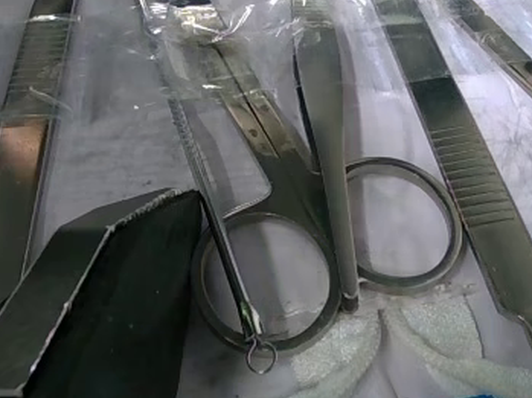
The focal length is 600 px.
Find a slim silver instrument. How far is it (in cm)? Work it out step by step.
Location: (520, 285)
Opposite edges: (467, 233), (517, 210)
Span in the image = √((517 − 467)² + (233 − 210)²) = 55 px
True span ≈ 1.0 cm
Depth = focal length × true span / span in the image = 600 × 1.0 / 55 = 10.9 cm
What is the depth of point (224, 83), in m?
0.13
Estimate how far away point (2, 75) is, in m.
0.13
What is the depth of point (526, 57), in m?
0.14
